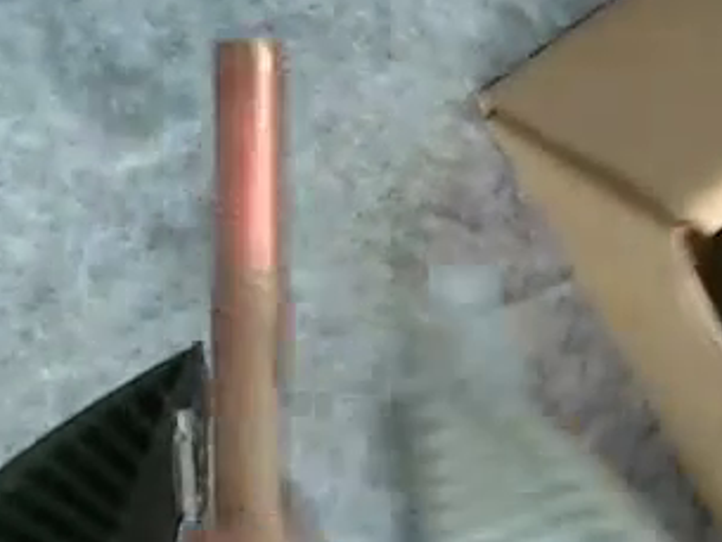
Depth of the point at (538,145) from the viewer? Tell me briefly.
It's roughly 14.5 cm from the lens.
What's the range from the camera to the point at (339,462)? Tell me briefly.
17.5 cm, roughly.
The point at (76,469) or the point at (308,240), which one's closer? Tell me briefly.
The point at (76,469), by the look of it.
Is distance camera to the point at (692,119) smaller than 6 cm?
No.
Could you tell me how far apart the point at (692,119) and the point at (538,145) really are? Tell me briefly.
2.5 cm or so.
Does the point at (680,24) fall at a range of less than 30 cm from the camera?
Yes.
The point at (166,221) is how far from the camera? Tell me briefly.
The camera is 15.1 cm from the point at (166,221).
